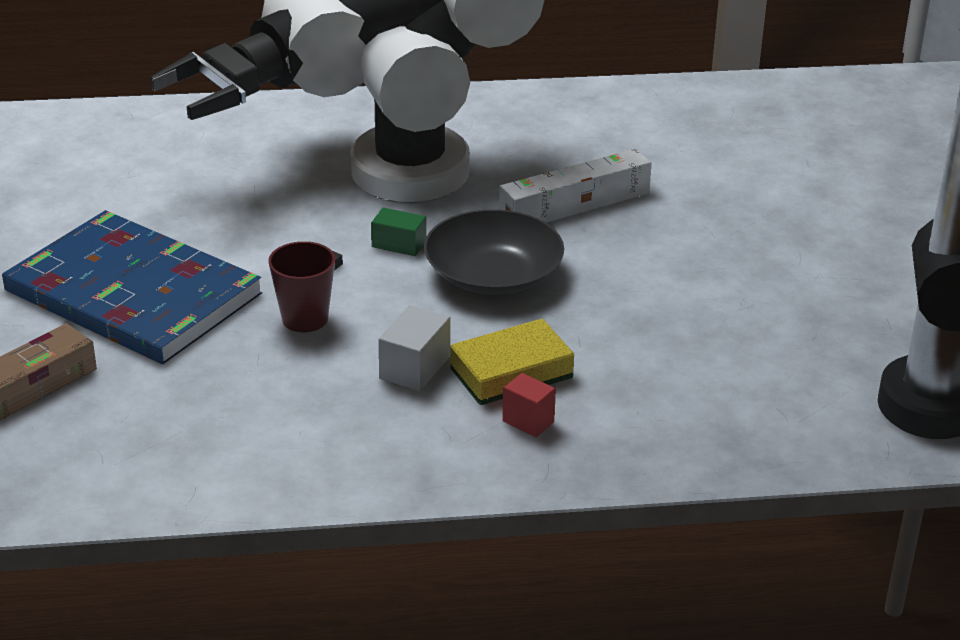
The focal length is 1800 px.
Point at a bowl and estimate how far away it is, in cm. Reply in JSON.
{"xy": [494, 251], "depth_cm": 204.2}
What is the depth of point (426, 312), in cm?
186.1
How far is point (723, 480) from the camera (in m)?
1.731
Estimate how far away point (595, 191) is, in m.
2.109
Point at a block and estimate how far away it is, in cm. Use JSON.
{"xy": [398, 231], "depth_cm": 202.6}
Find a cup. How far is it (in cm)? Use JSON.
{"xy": [303, 284], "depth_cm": 187.0}
